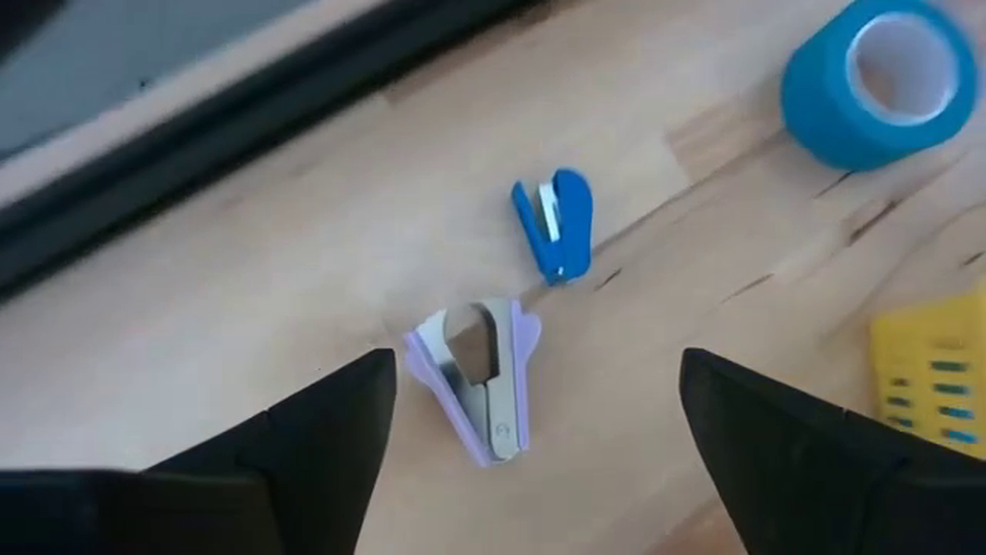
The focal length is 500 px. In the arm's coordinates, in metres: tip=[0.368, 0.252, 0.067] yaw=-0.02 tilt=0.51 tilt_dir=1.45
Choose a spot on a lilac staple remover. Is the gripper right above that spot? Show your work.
Lilac staple remover: pixel (481, 376)
Spot straight below the gripper: (515, 367)
Error right in the picture ~ -0.012 m
Error up in the picture ~ -0.003 m
Picture right, in the arm's axes = (cos(yaw), sin(yaw)) = (cos(-0.02), sin(-0.02)) = (1.000, -0.020)
Picture up, in the arm's axes = (-sin(yaw), cos(yaw)) = (0.020, 1.000)
Move = error right * picture right + error up * picture up = -0.012 * (1.000, -0.020) + (-0.003) * (0.020, 1.000) = (-0.012, -0.003) m
New position = tip + move = (0.368, 0.252) + (-0.012, -0.003) = (0.356, 0.249) m
Length of the move = sqrt((-0.012)**2 + (-0.003)**2) = 0.012 m
Lined up (within 0.02 m)? 0.012 < 0.02, so yes
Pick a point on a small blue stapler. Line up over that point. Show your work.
Small blue stapler: pixel (555, 224)
Spot straight below the gripper: (515, 367)
Error right in the picture ~ 0.013 m
Error up in the picture ~ 0.050 m
Picture right, in the arm's axes = (cos(yaw), sin(yaw)) = (cos(-0.02), sin(-0.02)) = (1.000, -0.020)
Picture up, in the arm's axes = (-sin(yaw), cos(yaw)) = (0.020, 1.000)
Move = error right * picture right + error up * picture up = 0.013 * (1.000, -0.020) + 0.050 * (0.020, 1.000) = (0.014, 0.050) m
New position = tip + move = (0.368, 0.252) + (0.014, 0.050) = (0.382, 0.302) m
Length of the move = sqrt(0.014**2 + 0.050**2) = 0.052 m
Lined up before moving (within 0.02 m)? 0.052 >= 0.02, so no
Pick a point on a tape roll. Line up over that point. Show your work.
Tape roll: pixel (886, 77)
Spot straight below the gripper: (515, 367)
Error right in the picture ~ 0.150 m
Error up in the picture ~ 0.114 m
Picture right, in the arm's axes = (cos(yaw), sin(yaw)) = (cos(-0.02), sin(-0.02)) = (1.000, -0.020)
Picture up, in the arm's axes = (-sin(yaw), cos(yaw)) = (0.020, 1.000)
Move = error right * picture right + error up * picture up = 0.150 * (1.000, -0.020) + 0.114 * (0.020, 1.000) = (0.152, 0.111) m
New position = tip + move = (0.368, 0.252) + (0.152, 0.111) = (0.520, 0.363) m
Length of the move = sqrt(0.152**2 + 0.111**2) = 0.188 m
Lined up before moving (within 0.02 m)? 0.188 >= 0.02, so no
